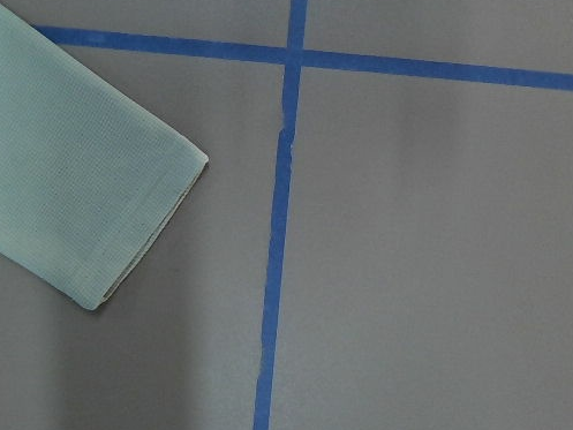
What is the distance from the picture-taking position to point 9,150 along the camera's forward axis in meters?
0.334

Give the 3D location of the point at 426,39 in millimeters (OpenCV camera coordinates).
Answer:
(87, -109, 335)

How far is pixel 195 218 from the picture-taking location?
33.9cm

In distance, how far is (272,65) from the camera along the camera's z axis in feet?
1.095

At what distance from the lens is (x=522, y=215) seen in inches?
13.53

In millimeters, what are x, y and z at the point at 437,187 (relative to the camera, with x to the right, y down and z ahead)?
(96, -18, 341)

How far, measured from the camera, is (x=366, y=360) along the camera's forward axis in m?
0.348

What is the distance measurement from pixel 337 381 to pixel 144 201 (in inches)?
6.72

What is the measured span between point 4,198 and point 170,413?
0.173 meters

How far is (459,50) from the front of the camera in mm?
336

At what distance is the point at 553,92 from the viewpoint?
13.34 inches

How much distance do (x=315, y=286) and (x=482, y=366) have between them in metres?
0.123

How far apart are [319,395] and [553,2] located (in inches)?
11.44

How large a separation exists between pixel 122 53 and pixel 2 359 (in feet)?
0.689

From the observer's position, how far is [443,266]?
34.5 cm

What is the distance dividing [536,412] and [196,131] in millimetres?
290

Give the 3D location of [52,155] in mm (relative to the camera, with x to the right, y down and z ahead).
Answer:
(-146, -37, 335)

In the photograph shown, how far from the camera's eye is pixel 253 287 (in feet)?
1.125
